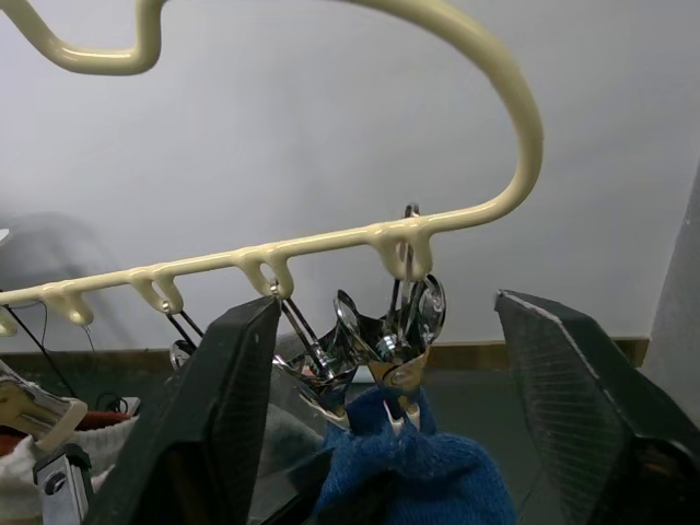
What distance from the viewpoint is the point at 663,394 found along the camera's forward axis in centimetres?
6.5

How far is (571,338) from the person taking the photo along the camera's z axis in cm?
7.4

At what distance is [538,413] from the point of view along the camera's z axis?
83mm

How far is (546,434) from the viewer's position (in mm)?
79

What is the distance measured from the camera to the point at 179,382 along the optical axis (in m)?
0.068

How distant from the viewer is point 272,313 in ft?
0.326

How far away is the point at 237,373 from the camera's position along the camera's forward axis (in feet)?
0.234

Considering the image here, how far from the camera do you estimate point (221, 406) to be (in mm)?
64

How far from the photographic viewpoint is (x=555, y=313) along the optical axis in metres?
0.081
